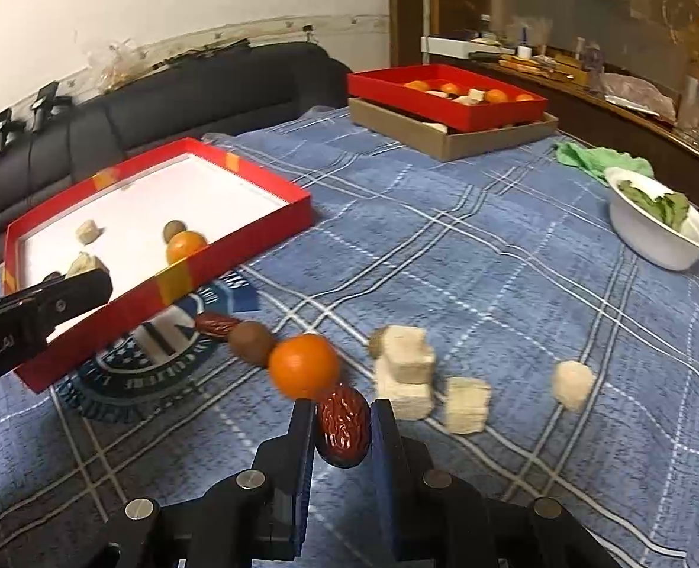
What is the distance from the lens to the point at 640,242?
0.263 metres

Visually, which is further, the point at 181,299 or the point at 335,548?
the point at 181,299

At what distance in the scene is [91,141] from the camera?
90.2cm

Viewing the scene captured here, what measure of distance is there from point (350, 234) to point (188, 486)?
0.709 feet

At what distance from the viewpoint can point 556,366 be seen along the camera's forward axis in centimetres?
18.4

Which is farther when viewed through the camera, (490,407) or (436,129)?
(436,129)

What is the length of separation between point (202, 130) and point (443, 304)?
1151 millimetres

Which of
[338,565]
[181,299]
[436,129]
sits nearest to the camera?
[338,565]

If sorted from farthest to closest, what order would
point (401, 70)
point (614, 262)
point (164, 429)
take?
point (401, 70), point (614, 262), point (164, 429)

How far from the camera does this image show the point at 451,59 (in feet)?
3.071

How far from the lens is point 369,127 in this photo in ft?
1.651

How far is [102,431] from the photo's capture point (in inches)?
6.11

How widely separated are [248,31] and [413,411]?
1.526 m

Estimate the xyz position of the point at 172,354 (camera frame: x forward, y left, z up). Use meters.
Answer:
(0.199, 0.107, -0.040)

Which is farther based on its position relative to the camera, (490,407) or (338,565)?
(490,407)

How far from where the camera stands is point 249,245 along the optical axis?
0.866 feet

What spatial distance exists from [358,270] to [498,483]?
0.544 feet

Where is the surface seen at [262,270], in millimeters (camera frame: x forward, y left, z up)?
(259, 63, 10)

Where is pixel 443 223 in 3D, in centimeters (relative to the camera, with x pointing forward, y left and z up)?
(29.8, -7.9, 5.2)

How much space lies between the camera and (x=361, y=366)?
190 mm

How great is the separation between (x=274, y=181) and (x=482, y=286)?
0.203 meters

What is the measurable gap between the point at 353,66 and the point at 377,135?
1.204 metres

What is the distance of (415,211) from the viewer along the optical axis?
31.3cm
